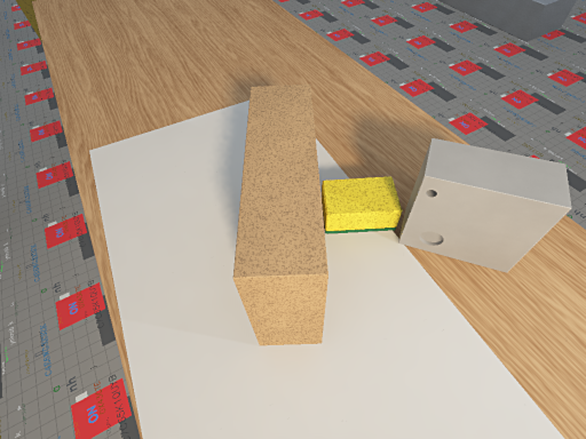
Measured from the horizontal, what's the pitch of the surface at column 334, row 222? 89°
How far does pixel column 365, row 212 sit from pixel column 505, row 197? 14.5 cm
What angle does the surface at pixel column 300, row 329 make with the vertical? 0°
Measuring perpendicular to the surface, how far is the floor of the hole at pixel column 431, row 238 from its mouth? 0.5 cm
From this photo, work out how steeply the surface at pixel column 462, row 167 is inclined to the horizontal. 0°
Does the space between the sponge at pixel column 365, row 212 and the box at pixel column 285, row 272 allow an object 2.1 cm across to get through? no
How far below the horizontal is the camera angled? 53°
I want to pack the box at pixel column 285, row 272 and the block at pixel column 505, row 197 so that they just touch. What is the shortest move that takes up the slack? 10.5 cm
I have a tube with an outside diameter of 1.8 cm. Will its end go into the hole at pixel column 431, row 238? yes
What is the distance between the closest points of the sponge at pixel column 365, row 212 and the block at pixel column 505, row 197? 0.7 cm
